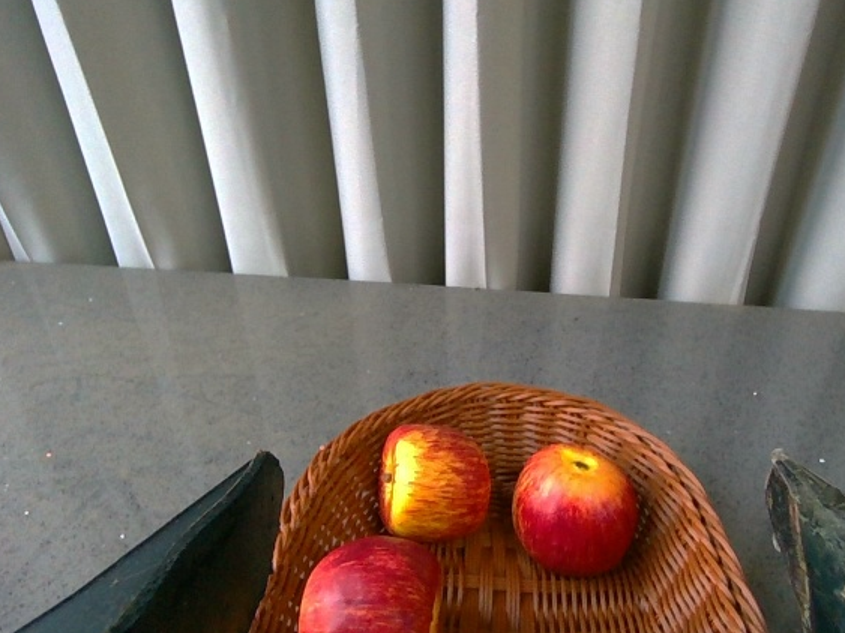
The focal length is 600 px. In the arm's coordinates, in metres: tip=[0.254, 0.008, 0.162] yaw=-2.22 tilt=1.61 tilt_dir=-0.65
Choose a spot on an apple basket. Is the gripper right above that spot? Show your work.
Apple basket: pixel (706, 558)
Spot straight below the gripper: below the picture
Offset right in the picture ~ 0.115 m
Offset up in the picture ~ 0.134 m
Picture right, in the arm's axes = (cos(yaw), sin(yaw)) = (cos(-2.22), sin(-2.22)) = (-0.605, -0.797)
Picture up, in the arm's axes = (-sin(yaw), cos(yaw)) = (0.797, -0.605)
Move = offset right * picture right + offset up * picture up = 0.115 * (-0.605, -0.797) + 0.134 * (0.797, -0.605) = (0.037, -0.173) m
Goal = tip + move = (0.254, 0.008) + (0.037, -0.173) = (0.291, -0.165) m
Length of the move = sqrt(0.037**2 + (-0.173)**2) = 0.177 m
Lined up (within 0.02 m)? 0.177 >= 0.02, so no
